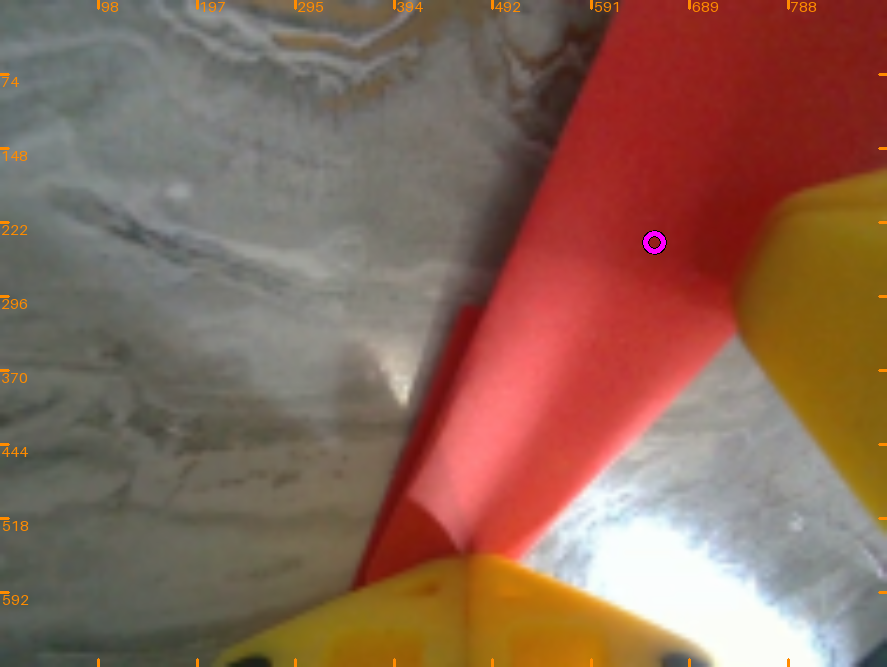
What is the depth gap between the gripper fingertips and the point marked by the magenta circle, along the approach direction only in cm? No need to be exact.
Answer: roughly 1 centimetre
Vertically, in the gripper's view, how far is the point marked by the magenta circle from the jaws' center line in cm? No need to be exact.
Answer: 5 centimetres up
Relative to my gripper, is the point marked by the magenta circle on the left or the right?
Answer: right
